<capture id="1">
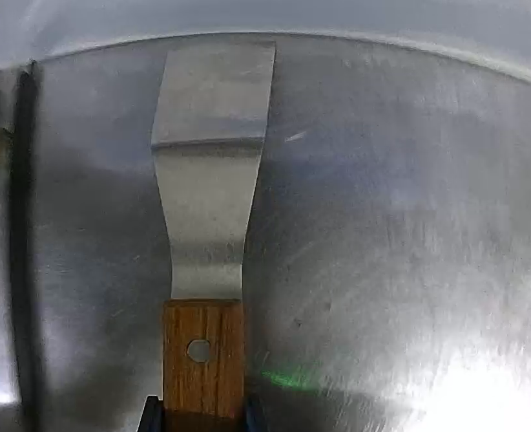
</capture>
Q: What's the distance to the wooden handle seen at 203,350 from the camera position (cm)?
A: That's 10.9 cm.
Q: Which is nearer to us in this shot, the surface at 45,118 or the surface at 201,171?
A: That's the surface at 201,171.
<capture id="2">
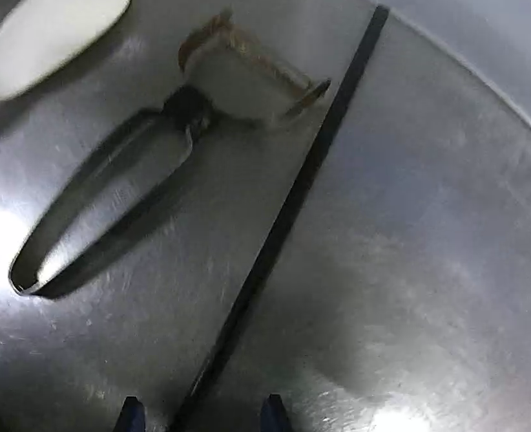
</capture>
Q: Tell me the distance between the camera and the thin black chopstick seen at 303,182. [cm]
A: Looks like 14.7 cm.
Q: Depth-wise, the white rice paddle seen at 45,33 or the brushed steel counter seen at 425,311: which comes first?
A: The brushed steel counter is closer to the camera.
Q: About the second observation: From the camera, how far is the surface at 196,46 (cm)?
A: 16.2 cm or so.
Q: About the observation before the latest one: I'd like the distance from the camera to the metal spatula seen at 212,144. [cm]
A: It's about 16.8 cm away.
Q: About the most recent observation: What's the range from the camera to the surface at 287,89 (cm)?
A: The surface at 287,89 sits about 15.6 cm away.
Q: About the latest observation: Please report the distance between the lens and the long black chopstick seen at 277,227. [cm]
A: The long black chopstick seen at 277,227 sits about 14.3 cm away.
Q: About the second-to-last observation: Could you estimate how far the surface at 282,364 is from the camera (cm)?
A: The depth is 14.6 cm.
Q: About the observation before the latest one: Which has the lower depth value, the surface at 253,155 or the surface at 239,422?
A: That would be the surface at 239,422.
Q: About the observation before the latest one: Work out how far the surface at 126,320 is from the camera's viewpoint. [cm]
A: That's 16.2 cm.
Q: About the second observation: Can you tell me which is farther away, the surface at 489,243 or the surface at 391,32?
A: The surface at 391,32 is farther.
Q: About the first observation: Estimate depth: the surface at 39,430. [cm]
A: Somewhere near 15.4 cm.
